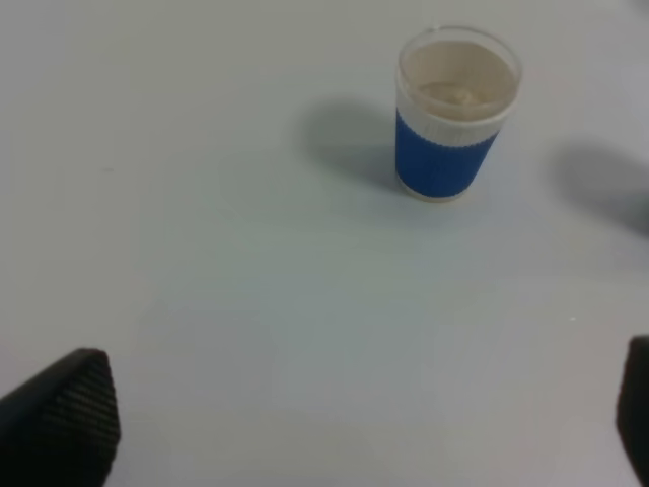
Side to side, the width of the blue-sleeved cup is about 6.1 cm.
The real-world length of the blue-sleeved cup comes to approximately 10.8 cm.
